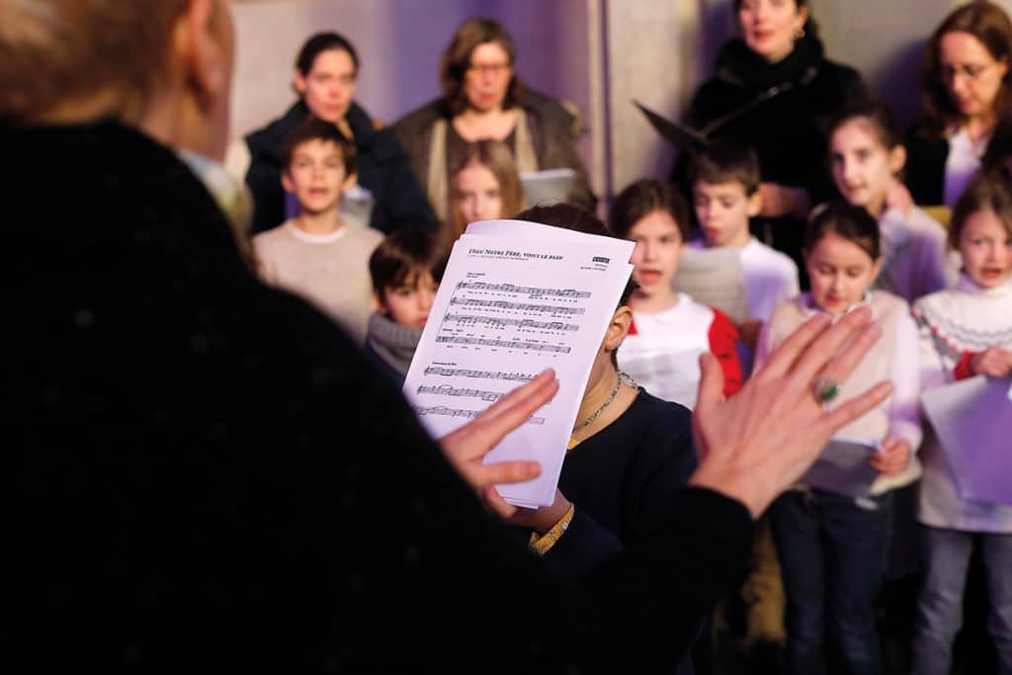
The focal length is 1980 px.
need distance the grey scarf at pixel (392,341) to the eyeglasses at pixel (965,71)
~1.25 m
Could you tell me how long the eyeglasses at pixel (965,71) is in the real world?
~0.12 m
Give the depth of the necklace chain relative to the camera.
~2.63 m
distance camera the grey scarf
~3.63 m
